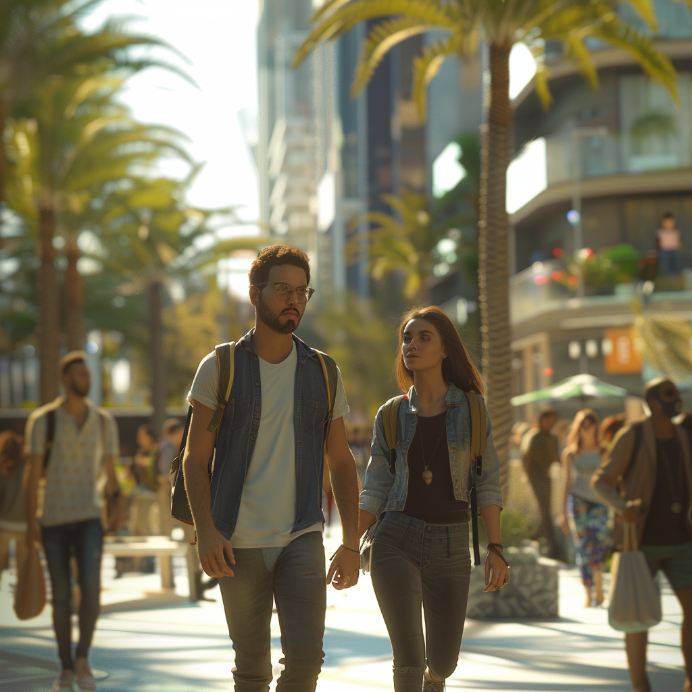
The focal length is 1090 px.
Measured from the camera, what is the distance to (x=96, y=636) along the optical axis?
8.82 meters

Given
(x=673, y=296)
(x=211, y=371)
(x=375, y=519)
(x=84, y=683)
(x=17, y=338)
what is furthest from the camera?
(x=17, y=338)

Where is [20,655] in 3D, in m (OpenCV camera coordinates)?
(-2.35, 2.23, 7.88)

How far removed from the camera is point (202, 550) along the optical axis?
148 inches

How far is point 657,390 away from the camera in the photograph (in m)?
5.94

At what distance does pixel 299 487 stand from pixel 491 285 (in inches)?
382

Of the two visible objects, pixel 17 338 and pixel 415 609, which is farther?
pixel 17 338

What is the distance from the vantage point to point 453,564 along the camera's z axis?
177 inches

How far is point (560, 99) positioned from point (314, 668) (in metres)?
36.8

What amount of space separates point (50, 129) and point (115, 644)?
16.5 m

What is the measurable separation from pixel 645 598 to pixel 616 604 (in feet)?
0.53

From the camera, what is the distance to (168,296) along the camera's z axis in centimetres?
6494

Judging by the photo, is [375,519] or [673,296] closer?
[375,519]

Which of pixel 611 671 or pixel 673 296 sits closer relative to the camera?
pixel 611 671

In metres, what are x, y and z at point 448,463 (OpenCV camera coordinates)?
(0.42, 0.49, 4.50)

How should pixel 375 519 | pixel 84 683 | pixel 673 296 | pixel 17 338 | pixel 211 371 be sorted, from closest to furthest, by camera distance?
1. pixel 211 371
2. pixel 375 519
3. pixel 84 683
4. pixel 673 296
5. pixel 17 338

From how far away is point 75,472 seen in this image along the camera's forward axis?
6723 mm

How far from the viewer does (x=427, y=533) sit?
14.7ft

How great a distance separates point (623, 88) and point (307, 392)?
113 ft

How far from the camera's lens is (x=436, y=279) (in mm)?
62625

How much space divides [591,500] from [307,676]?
7636mm

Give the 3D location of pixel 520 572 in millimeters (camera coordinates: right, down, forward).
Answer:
(1586, 2067, 9961)

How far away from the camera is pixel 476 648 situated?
27.1ft
